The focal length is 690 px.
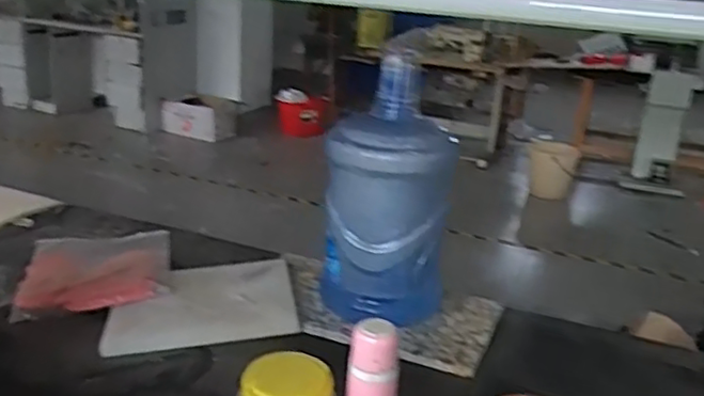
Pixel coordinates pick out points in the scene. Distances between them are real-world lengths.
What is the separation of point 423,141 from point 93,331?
68.3cm

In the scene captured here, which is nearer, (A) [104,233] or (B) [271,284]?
(B) [271,284]

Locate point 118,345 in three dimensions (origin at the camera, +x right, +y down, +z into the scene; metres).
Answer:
(-0.410, 0.259, 1.209)

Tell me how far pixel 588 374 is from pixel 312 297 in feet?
1.829

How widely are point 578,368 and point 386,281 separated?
0.416 meters

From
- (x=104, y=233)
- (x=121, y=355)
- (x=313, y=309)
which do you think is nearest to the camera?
(x=121, y=355)

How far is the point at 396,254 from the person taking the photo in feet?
4.129

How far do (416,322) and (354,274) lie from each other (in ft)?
0.489

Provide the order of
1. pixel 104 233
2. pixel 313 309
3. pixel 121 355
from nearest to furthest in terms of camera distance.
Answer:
pixel 121 355
pixel 313 309
pixel 104 233

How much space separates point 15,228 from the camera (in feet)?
5.341

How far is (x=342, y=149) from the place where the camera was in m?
1.218

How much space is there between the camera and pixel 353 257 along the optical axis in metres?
1.291

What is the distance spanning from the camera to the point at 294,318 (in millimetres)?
1285

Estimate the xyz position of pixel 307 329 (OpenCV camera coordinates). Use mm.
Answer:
(-83, 244, 1274)

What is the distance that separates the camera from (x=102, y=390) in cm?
109.9

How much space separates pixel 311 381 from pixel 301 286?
50.4 cm

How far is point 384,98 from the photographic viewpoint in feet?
4.024

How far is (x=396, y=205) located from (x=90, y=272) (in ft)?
2.156

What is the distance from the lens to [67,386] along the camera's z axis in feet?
3.614

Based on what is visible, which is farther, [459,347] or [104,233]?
[104,233]

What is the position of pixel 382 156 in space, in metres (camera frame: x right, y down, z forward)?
(0.055, -0.074, 1.208)

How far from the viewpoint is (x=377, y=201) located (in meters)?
1.250
